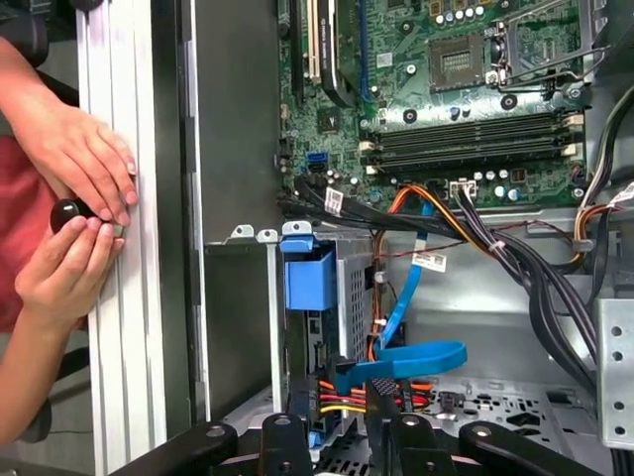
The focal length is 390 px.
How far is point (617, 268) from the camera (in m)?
0.229
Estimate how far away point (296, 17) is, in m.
0.358
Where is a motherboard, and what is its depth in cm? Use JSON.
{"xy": [448, 96], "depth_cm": 31.8}
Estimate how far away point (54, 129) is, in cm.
44.8
